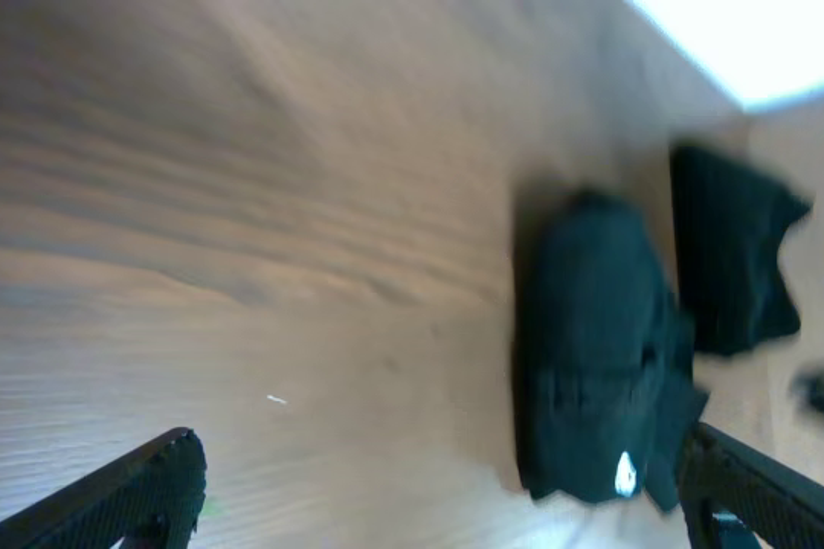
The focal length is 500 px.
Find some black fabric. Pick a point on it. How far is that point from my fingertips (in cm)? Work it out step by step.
Where the fingertips would meet: pixel (424, 450), depth ~ 9.5 cm
Black fabric: pixel (736, 206), depth ~ 58.8 cm
Ahead = object depth - fingertip depth = 58.8 - 9.5 = 49.3 cm
Right of the fingertips ~ 36.7 cm
Down from the fingertips ~ -11.6 cm
Total distance = sqrt(ahead**2 + right**2 + down**2) = sqrt(49.3**2 + 36.7**2 + (-11.6)**2) = 62.5 cm
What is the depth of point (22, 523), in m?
0.061
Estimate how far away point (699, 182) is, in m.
0.588
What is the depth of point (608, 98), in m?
0.506
